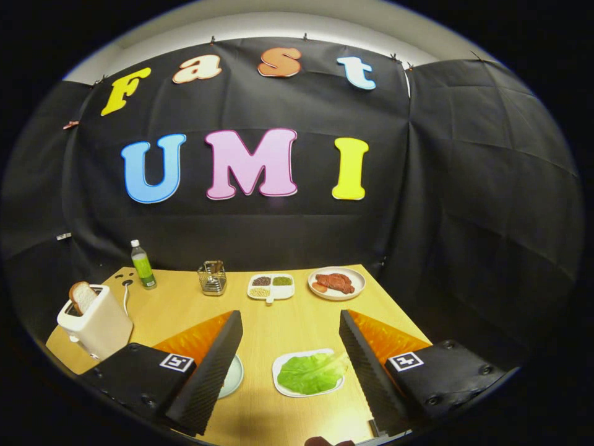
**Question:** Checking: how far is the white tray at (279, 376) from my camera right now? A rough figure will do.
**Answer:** approximately 30 cm

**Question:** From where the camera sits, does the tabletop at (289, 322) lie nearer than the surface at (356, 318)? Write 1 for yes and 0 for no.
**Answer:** 0

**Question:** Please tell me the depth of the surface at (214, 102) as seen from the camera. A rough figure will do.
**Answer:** approximately 65 cm

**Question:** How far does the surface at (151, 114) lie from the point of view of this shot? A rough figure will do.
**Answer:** approximately 60 cm

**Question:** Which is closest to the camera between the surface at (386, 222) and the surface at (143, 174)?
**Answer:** the surface at (143, 174)

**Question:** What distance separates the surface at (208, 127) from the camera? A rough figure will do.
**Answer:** approximately 68 cm

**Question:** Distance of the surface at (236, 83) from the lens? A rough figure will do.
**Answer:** approximately 64 cm

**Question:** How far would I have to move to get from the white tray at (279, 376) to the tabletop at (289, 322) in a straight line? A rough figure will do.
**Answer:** approximately 20 cm

